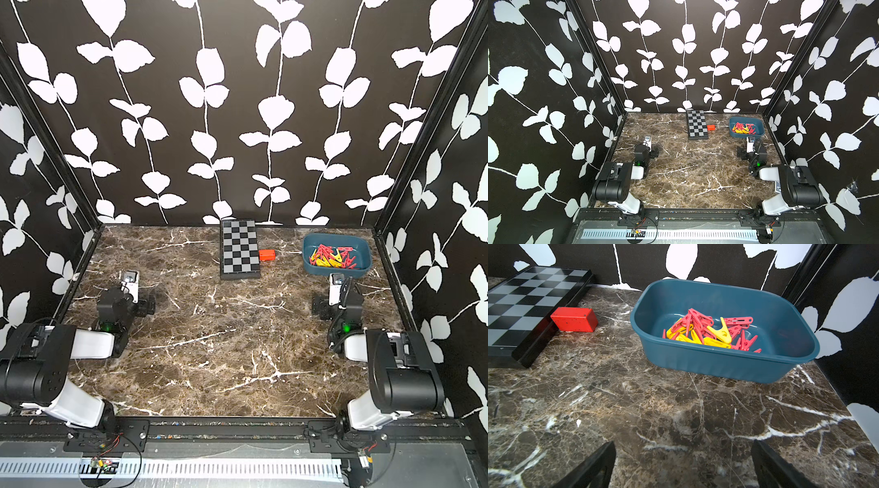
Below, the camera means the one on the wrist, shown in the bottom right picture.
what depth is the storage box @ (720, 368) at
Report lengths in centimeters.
19.2 cm
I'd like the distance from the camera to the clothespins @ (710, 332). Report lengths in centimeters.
25.7 cm
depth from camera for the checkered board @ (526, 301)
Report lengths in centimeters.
24.4 cm
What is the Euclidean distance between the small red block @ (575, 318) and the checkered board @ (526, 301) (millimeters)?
101 mm
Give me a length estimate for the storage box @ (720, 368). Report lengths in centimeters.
24.4 cm
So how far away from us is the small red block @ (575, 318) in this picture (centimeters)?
23.4 cm
